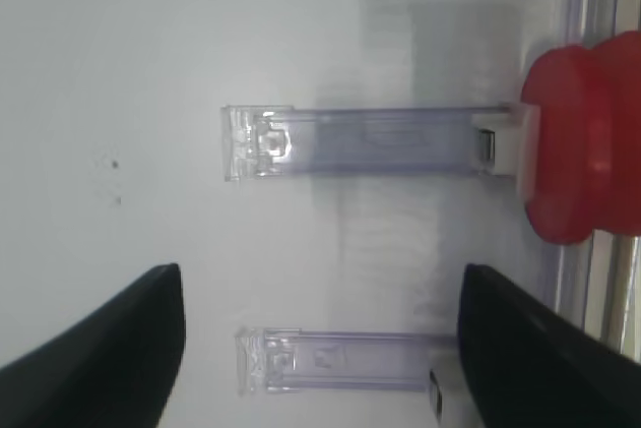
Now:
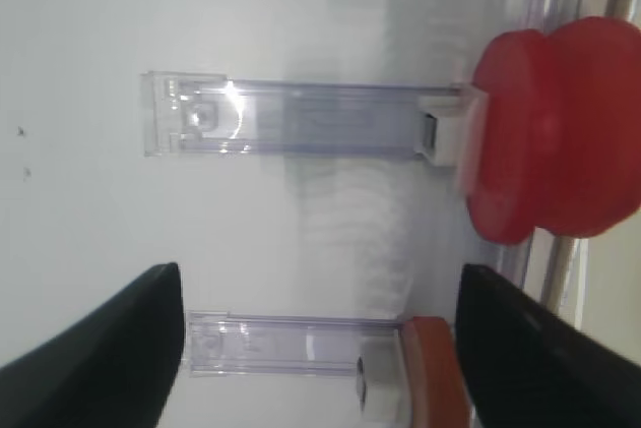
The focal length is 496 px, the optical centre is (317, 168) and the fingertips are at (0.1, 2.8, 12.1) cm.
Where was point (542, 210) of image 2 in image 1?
[603, 209]
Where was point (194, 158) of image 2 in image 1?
[266, 182]
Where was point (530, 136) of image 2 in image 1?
[586, 141]
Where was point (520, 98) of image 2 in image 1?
[574, 105]
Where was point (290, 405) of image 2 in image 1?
[360, 421]
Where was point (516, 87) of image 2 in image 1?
[567, 98]
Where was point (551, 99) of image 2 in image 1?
[603, 104]
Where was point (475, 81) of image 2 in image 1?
[523, 98]
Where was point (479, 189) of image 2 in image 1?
[538, 195]
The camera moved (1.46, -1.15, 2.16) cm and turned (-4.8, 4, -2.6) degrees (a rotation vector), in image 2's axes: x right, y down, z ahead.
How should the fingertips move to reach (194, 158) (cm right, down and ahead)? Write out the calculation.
In image 1: (266, 182)
Lens distortion: small
Corrected for the turn = (266, 182) rotated by (4.8, -4, 2.6) degrees = (231, 137)
Parallax in x = 231 - 194 = 37 px
Pixels from centre = 231 - 317 = -86 px
Depth = (focal length * move right - pixels from centre * move ahead) / parallax = (496 * 1.46 - (-86) * 2.16) / 37 = (724.16 - (-185.76)) / 37 = 909.92 / 37 = 24.6 cm
Right of the camera = (x - centre x) * depth / focal length = (194 - 317) * 24.6 / 496 = -6.1 cm
Down from the camera = (y - centre y) * depth / focal length = (158 - 168) * 24.6 / 496 = -0.5 cm
Offset = (right, down, depth) - fingertips = (-6.1, -0.5, 24.6) - (0.1, 2.8, 12.1) = (-6.2, -3.3, 12.5) cm
Between the fingers? no
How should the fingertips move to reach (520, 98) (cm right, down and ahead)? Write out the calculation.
In image 1: (574, 105)
Lens distortion: small
Corrected for the turn = (574, 105) rotated by (4.8, -4, 2.6) degrees = (538, 76)
Parallax in y = 76 - 98 = -22 px
Pixels from centre = 76 - 168 = -92 px
Depth = (focal length * move down - pixels from centre * move ahead) / parallax = (496 * (-1.15) - (-92) * 2.16) / (-22) = (-570.4 - (-198.72)) / (-22) = -371.68 / (-22) = 16.9 cm
Right of the camera = (x - centre x) * depth / focal length = (520 - 317) * 16.9 / 496 = 6.9 cm
Down from the camera = (y - centre y) * depth / focal length = (98 - 168) * 16.9 / 496 = -2.4 cm
Offset = (right, down, depth) - fingertips = (6.9, -2.4, 16.9) - (0.1, 2.8, 12.1) = (6.8, -5.2, 4.8) cm
Between the fingers? no
